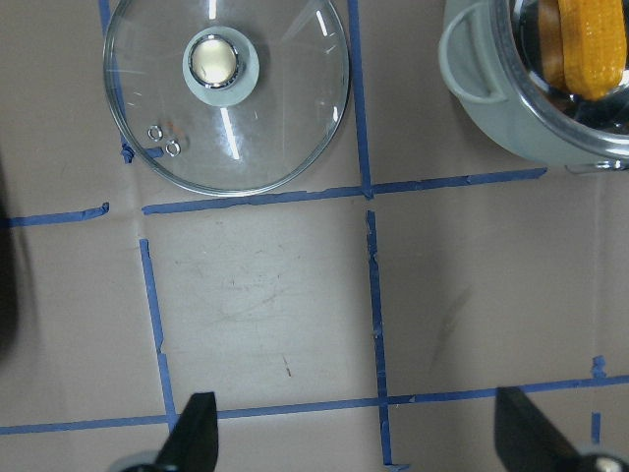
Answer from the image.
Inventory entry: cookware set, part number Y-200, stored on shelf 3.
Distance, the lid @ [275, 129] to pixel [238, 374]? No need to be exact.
The vector from the lid @ [275, 129] to pixel [238, 374] has a length of 11 inches.
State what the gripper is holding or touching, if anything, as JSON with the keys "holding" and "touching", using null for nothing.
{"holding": null, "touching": null}
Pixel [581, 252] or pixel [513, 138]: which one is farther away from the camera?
Between pixel [513, 138] and pixel [581, 252], the one that lies farther from the camera is pixel [581, 252].
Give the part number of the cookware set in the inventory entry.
Y-200
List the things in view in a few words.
Glass lid, pot, orange-yellow object, blue lines, gripper tips
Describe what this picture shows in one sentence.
A clear glass lid and a pale green pot with an orange-yellow object in it sit on a light surface marked with a grid of blue lines, with dark gripper tips at the bottom edge.
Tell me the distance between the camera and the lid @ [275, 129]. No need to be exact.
The lid @ [275, 129] lies at roughly 18 inches from the camera.
